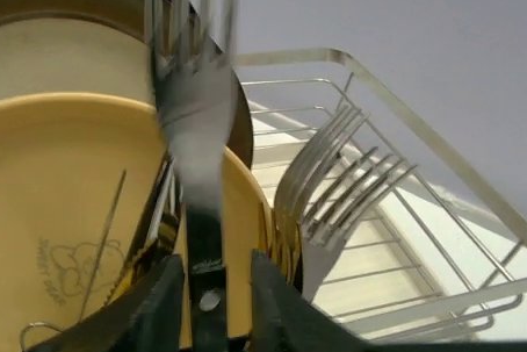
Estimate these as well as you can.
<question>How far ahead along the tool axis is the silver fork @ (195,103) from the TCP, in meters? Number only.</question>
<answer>0.018</answer>
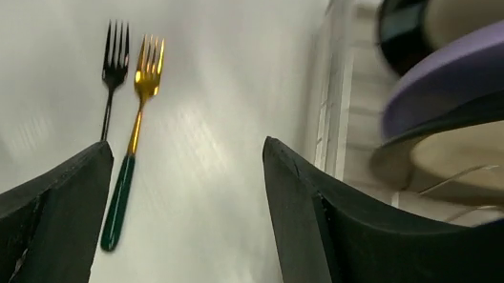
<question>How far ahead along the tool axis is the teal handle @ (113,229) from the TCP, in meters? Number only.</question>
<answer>0.038</answer>
